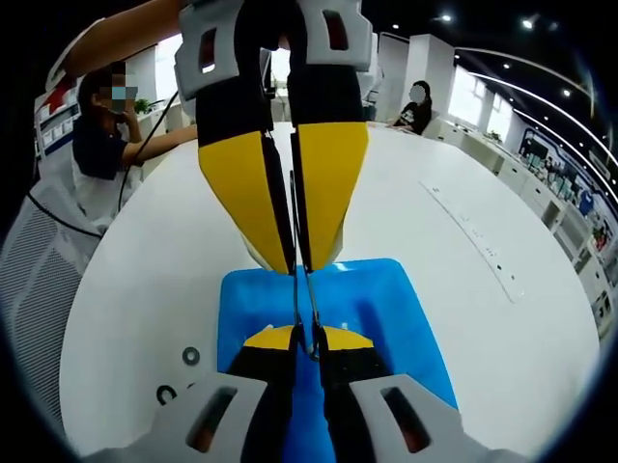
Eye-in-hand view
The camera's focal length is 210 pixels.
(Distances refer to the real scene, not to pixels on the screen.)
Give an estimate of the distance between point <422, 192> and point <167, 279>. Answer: I'd say 40.8 centimeters.
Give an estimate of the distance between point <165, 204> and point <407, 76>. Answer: I'd say 448.4 centimeters.
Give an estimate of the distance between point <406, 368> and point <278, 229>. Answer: I'd say 12.8 centimeters.
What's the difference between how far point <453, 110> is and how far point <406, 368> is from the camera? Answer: 290.2 centimeters more distance.
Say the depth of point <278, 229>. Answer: 6.1 centimeters from the camera.
